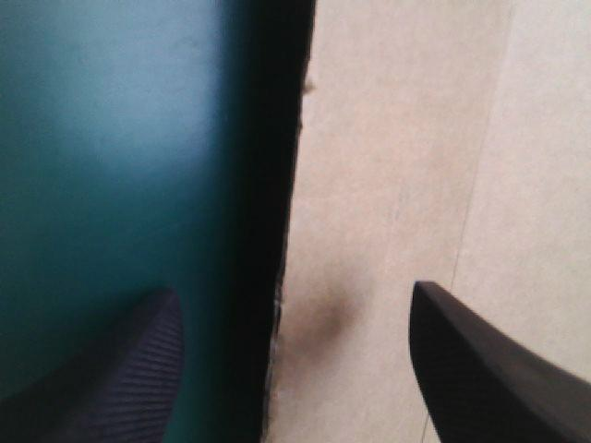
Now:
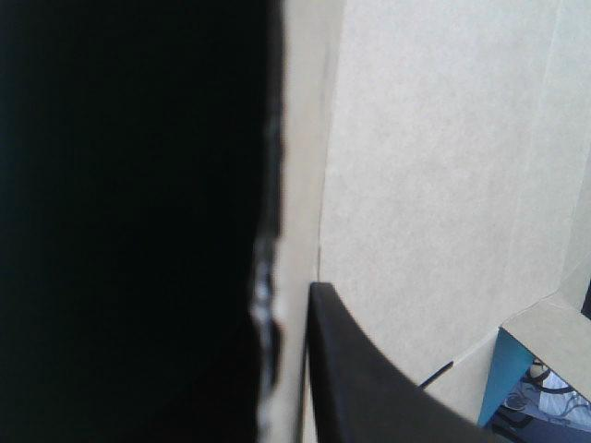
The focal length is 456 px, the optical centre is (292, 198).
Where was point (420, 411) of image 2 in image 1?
on the gripper
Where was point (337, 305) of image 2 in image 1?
on the gripper
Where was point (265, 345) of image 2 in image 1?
on the gripper
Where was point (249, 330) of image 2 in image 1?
on the gripper
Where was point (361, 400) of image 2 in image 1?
on the gripper
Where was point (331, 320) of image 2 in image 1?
on the gripper
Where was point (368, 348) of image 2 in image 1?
on the gripper
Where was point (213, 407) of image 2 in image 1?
on the gripper
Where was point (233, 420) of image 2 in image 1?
on the gripper
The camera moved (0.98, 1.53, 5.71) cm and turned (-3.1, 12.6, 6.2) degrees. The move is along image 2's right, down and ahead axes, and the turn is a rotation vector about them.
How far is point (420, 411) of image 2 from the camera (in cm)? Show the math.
Match in image 1: it moves with the camera, so can't triangulate
Depth ~ 6.5 cm
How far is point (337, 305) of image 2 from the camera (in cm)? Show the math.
Match in image 1: it moves with the camera, so can't triangulate
Depth ~ 10.2 cm
